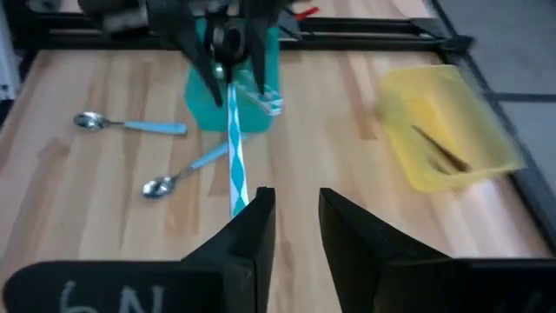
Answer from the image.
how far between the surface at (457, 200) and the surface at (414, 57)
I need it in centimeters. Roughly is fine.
Straight-line distance, the surface at (457, 200) to the surface at (414, 57): 29cm.
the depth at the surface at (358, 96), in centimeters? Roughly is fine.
Along the camera's viewing axis, the surface at (358, 96) is 48cm out.
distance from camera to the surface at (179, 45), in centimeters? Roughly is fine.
Relative to the camera, the surface at (179, 45) sits at a depth of 21cm.
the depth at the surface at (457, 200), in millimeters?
The surface at (457, 200) lies at roughly 395mm from the camera.
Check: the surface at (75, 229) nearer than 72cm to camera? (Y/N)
Y
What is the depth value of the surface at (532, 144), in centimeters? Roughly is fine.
The surface at (532, 144) lies at roughly 155cm from the camera.
